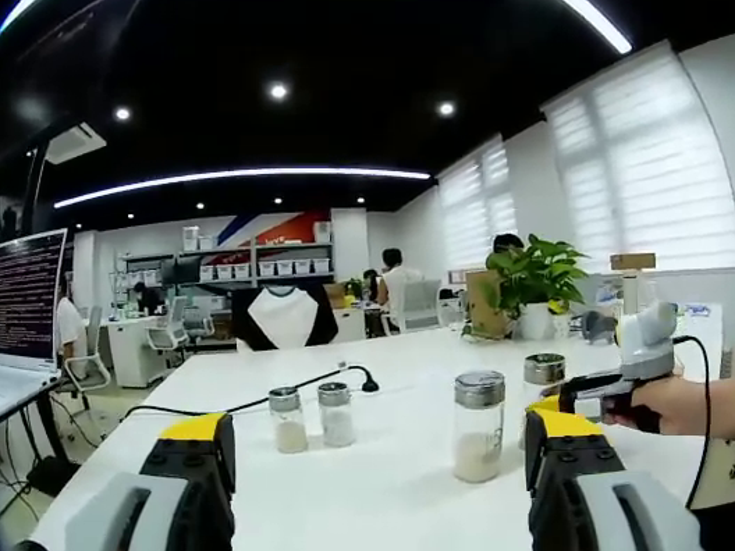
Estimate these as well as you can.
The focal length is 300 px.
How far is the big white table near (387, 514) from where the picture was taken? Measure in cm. about 21.4 centimeters
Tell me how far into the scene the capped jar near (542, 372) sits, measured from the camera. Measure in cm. about 27.3 centimeters
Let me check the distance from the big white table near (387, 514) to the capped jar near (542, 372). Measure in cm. about 22.6 centimeters
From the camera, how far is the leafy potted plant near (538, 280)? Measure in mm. about 801 millimeters
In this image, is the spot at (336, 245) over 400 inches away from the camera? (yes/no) no
